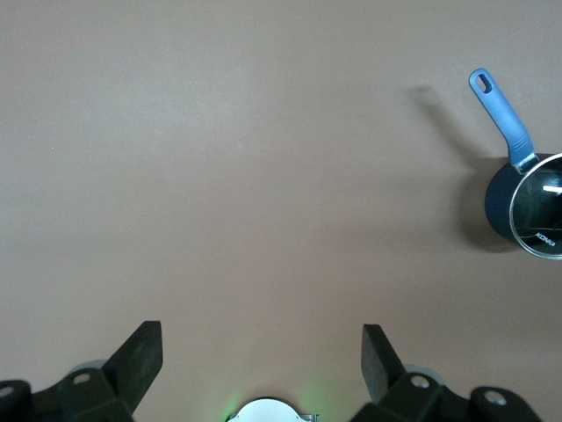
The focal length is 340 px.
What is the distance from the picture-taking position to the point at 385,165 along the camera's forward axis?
601mm

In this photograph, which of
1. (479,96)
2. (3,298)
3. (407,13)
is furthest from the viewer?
(3,298)

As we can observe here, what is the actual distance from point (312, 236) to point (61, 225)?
48.0 cm

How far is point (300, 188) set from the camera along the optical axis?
0.615 m

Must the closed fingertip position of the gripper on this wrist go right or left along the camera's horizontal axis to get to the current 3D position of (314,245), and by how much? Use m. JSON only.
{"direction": "right", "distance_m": 0.068}

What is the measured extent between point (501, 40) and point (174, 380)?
0.874 metres

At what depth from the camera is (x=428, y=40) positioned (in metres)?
0.558

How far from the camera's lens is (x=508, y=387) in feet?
2.215

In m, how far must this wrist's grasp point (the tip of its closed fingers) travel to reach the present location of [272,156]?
0.471

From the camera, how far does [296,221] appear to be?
0.628m

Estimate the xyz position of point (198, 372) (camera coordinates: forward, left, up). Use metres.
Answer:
(0.699, 0.177, -0.325)

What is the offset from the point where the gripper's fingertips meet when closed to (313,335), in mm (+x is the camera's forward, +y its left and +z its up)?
(507, -70, -176)

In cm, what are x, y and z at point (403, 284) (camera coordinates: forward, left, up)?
(64.4, -22.7, -13.2)

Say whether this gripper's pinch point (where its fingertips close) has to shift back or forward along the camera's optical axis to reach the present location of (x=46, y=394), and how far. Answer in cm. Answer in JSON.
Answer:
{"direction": "back", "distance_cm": 6.1}

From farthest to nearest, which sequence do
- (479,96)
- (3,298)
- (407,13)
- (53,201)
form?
(3,298)
(53,201)
(407,13)
(479,96)

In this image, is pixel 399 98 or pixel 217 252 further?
pixel 217 252

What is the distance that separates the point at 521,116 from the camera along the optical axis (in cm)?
57.5

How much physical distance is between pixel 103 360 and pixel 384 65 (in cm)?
78.8

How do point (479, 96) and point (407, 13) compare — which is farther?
point (407, 13)

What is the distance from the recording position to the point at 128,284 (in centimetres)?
66.6

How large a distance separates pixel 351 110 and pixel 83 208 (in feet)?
1.724

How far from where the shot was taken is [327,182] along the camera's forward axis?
61.1 centimetres

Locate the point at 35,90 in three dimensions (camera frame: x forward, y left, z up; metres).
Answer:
(0.598, 0.440, 0.219)

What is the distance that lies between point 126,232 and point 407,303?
552mm

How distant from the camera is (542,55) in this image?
0.556m

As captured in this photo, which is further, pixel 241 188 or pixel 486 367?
pixel 486 367

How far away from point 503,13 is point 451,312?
20.64 inches
